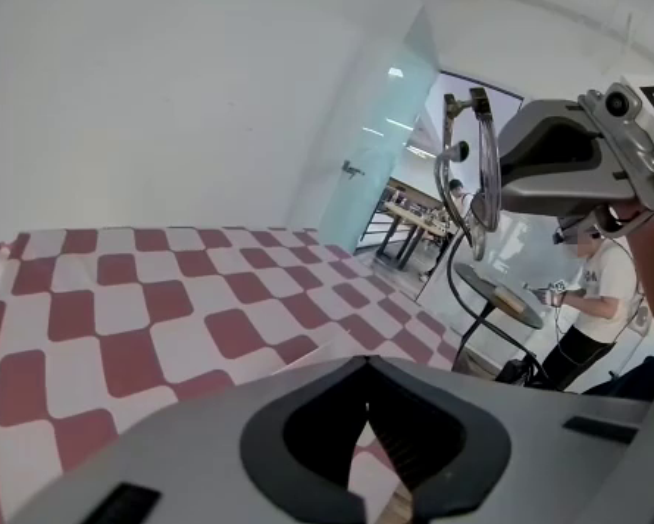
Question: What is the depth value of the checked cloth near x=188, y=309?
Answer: The depth is 0.308 meters.

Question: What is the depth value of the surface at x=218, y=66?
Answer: The depth is 0.690 meters.

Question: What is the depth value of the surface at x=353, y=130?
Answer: The depth is 1.445 meters.

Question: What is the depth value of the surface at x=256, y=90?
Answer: The depth is 0.865 meters.

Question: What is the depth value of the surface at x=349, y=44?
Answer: The depth is 0.962 meters.

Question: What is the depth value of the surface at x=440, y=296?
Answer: The depth is 2.202 meters.

